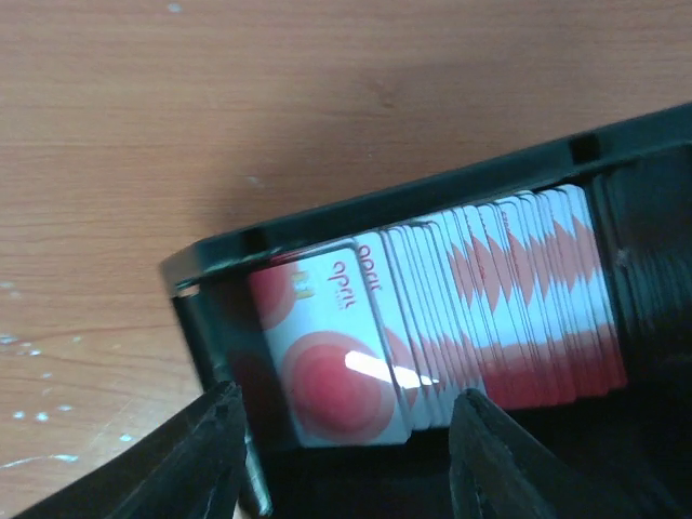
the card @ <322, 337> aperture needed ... 2 inches
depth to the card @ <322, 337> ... 7 inches
